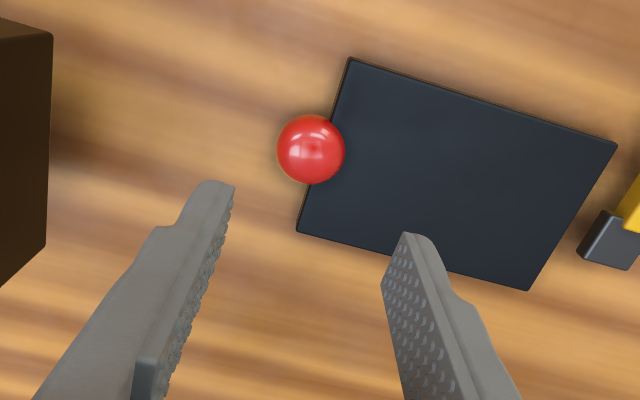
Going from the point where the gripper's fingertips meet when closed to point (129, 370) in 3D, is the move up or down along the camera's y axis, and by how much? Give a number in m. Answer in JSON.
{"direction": "down", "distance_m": 0.017}

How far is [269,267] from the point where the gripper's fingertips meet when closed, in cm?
13.4

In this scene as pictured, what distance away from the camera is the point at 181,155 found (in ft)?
0.79

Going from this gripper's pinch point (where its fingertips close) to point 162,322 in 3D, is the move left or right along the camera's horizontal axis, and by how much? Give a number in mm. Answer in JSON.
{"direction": "left", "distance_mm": 24}

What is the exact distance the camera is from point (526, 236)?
9.81 inches

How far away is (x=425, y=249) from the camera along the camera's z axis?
127mm

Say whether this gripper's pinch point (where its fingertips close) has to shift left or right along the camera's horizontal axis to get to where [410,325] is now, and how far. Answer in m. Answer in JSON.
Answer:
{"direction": "right", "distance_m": 0.026}

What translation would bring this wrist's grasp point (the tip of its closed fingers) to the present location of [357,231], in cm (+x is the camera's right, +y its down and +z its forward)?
(2.4, 1.0, 10.1)

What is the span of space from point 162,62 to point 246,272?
0.13 meters

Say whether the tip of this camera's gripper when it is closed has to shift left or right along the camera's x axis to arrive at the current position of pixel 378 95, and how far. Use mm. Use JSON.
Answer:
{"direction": "right", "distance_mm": 32}

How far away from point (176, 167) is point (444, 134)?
5.80 inches

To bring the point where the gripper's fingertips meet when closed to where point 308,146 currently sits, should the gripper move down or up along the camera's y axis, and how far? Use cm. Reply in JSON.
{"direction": "up", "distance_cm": 3.5}

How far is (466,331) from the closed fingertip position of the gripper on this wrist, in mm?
64

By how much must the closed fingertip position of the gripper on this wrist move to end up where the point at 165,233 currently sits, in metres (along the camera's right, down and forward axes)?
(-0.032, -0.001, -0.050)

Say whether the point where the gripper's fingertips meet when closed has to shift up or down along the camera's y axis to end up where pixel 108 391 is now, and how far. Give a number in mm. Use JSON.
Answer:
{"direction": "down", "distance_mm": 18}

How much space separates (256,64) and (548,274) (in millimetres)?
220

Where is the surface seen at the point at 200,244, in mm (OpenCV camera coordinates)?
(-27, 10, 98)

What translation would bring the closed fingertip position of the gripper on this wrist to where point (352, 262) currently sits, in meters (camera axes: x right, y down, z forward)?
(0.023, 0.031, 0.124)

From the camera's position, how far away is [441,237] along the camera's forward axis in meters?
0.25

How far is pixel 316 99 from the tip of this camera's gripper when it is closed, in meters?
0.10
